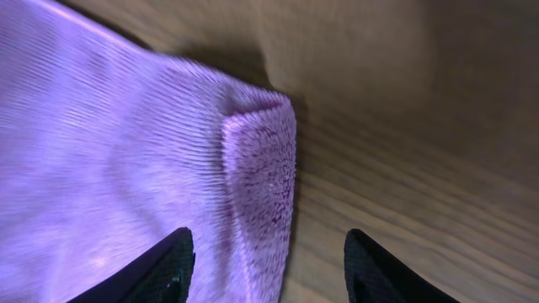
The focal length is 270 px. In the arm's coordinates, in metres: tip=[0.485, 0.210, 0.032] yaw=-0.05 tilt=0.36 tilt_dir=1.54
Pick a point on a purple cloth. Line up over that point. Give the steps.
Purple cloth: pixel (148, 144)
Where the gripper would land: (267, 215)
Error right in the image: about -0.060 m
Error up in the image: about 0.034 m
Image right, in the arm's axes = (cos(yaw), sin(yaw)) = (cos(-0.05), sin(-0.05)) = (0.999, -0.050)
Image up, in the arm's axes = (-sin(yaw), cos(yaw)) = (0.050, 0.999)
Move = error right * image right + error up * image up = -0.060 * (0.999, -0.050) + 0.034 * (0.050, 0.999) = (-0.058, 0.037) m
Goal = tip + move = (0.485, 0.210) + (-0.058, 0.037) = (0.427, 0.247) m
Distance to move = sqrt((-0.058)^2 + 0.037^2) = 0.069 m
Lined up before moving (within 0.02 m)? 0.069 >= 0.02, so no
